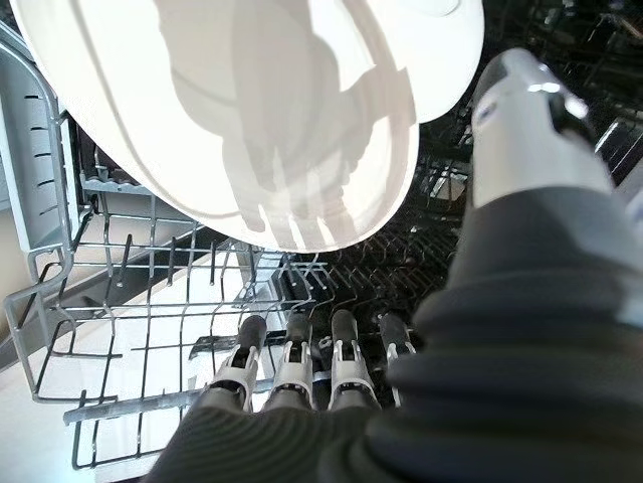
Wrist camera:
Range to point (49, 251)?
25.3 centimeters
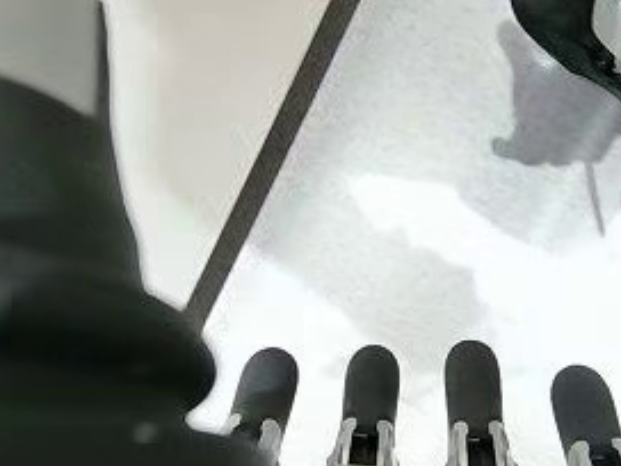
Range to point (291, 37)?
56.6 centimeters
